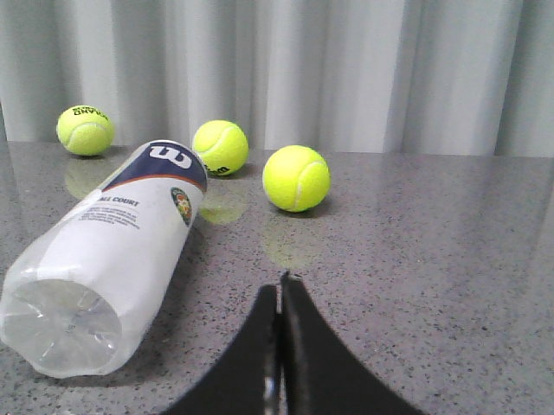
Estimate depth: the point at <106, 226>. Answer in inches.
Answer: That's 8.8 in.
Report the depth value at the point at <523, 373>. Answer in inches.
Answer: It's about 9.2 in away.
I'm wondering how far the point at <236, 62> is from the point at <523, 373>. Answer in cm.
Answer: About 53.9 cm.
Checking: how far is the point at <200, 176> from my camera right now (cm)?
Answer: Roughly 33.6 cm.
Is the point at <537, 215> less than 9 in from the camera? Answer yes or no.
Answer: no
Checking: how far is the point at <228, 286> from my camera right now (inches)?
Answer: That's 11.8 in.
